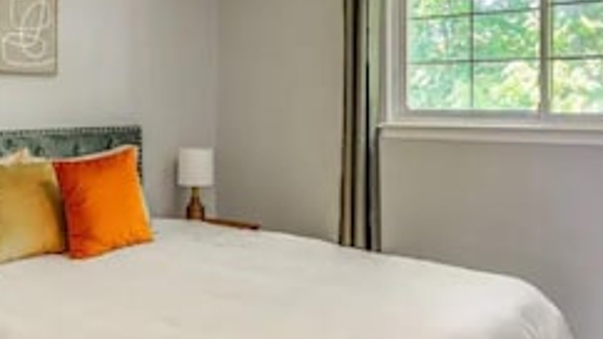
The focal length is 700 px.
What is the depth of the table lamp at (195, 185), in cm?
384.6
